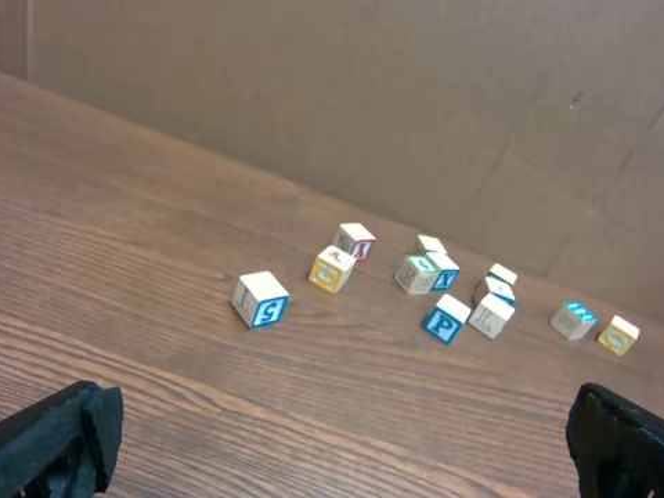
* **the whitish cube located at <573, 320> or the pale wooden cube located at <260, 299> nearer camera:** The pale wooden cube.
* **grip width for the pale wooden cube located at <260, 299>:** 3.9 cm.
* **estimated 3D distance, the pale wooden cube located at <260, 299> to the whitish cube located at <573, 320>:** 37.7 cm.
